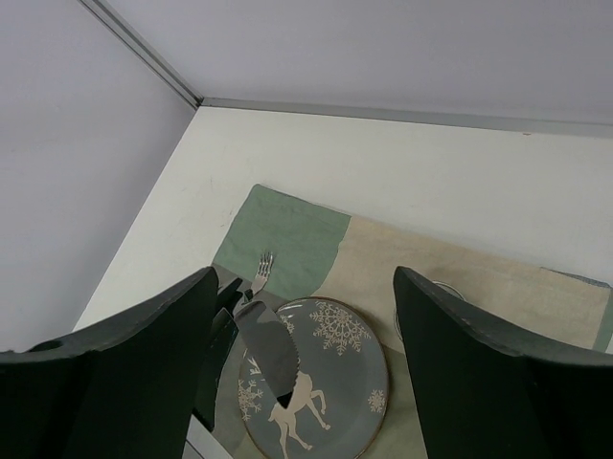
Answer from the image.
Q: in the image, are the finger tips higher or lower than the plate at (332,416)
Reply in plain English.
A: In the image, the finger tips appear higher than the plate at (332,416).
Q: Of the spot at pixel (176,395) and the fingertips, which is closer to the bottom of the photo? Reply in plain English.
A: The spot at pixel (176,395) is nearer the bottom of the photo than the fingertips.
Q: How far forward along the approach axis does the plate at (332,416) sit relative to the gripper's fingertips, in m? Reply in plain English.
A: Projected onto the approach axis, the distance from the fingertips to the plate at (332,416) comes to 0.035 metres.
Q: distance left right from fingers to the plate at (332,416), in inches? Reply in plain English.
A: Relative to the jaws, the side-to-side position of the plate at (332,416) is 1.3 inches to the right.
